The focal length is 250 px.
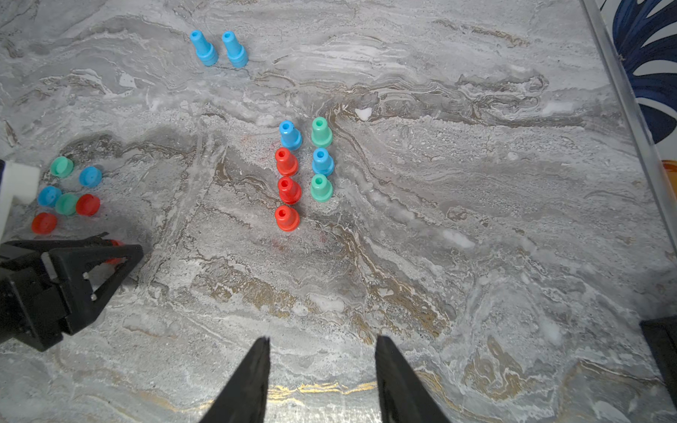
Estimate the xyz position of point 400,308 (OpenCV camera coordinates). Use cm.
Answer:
(6.3, 9.3, 26.6)

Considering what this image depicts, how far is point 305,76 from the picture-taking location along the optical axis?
0.344 m

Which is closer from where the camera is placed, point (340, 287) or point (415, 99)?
point (340, 287)

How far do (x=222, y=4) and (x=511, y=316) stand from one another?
55.3 centimetres

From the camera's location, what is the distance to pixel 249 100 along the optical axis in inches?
13.37

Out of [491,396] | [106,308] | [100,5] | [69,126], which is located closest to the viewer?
[491,396]

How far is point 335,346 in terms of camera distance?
0.260 metres

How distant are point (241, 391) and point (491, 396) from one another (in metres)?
0.270

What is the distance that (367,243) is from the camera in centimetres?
28.5

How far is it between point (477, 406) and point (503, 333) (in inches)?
2.66

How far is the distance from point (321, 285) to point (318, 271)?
0.014m

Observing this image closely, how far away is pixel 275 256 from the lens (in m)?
0.285

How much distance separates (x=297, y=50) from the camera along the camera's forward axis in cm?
35.7

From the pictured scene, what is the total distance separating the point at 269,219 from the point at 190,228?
0.098 meters

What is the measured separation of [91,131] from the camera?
338mm

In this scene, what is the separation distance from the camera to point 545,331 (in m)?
0.256

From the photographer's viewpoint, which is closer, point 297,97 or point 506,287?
point 506,287

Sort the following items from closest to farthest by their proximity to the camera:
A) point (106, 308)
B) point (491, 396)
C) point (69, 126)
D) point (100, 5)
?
1. point (491, 396)
2. point (106, 308)
3. point (69, 126)
4. point (100, 5)

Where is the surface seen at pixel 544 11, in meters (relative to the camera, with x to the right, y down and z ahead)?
(0.277, -0.251, 0.352)

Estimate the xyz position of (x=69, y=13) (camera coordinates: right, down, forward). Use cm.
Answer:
(-46.2, -31.7, 40.1)

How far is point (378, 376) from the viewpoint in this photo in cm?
9.3

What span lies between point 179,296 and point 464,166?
0.356 metres

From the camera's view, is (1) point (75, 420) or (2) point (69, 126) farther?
(2) point (69, 126)
